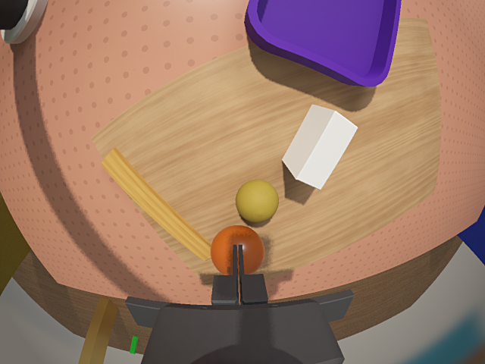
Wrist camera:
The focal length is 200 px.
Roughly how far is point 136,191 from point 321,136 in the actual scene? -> 0.176 meters.
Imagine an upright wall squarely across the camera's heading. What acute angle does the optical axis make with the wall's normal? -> 62°.
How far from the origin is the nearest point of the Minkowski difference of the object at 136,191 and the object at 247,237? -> 0.011 meters.
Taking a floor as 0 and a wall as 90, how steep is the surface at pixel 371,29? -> 0°.
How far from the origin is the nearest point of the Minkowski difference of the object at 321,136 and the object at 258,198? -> 0.022 meters.
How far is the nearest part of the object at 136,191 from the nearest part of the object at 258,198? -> 0.063 meters.
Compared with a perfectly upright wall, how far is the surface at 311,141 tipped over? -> 0°.
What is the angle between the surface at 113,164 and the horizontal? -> 0°.
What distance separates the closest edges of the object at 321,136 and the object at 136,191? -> 0.121 meters.
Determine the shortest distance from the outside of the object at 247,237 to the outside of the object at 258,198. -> 0.013 meters.
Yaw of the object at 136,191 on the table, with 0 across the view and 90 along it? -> 55°.
